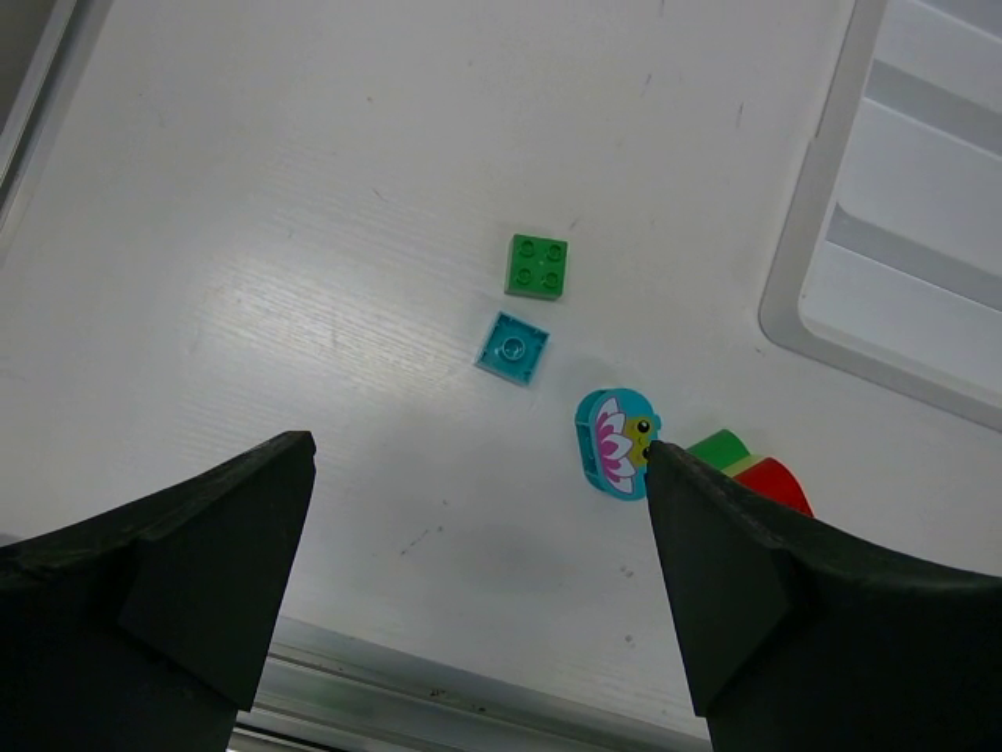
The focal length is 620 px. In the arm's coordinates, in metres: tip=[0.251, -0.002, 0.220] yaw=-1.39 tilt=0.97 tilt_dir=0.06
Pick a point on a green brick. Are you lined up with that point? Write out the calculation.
Green brick: at (537, 259)
Spot straight below the gripper: (433, 436)
Gap right in the picture ~ 0.056 m
Gap up in the picture ~ 0.101 m
Picture right, in the arm's axes = (cos(yaw), sin(yaw)) = (cos(-1.39), sin(-1.39)) = (0.180, -0.984)
Picture up, in the arm's axes = (-sin(yaw), cos(yaw)) = (0.984, 0.180)
Move = gap right * picture right + gap up * picture up = 0.056 * (0.180, -0.984) + 0.101 * (0.984, 0.180) = (0.109, -0.037) m
Target = tip + move = (0.251, -0.002) + (0.109, -0.037) = (0.360, -0.039) m
Distance to move = sqrt(0.109**2 + (-0.037)**2) = 0.115 m
Lined up (within 0.02 m)? 0.115 >= 0.02, so no
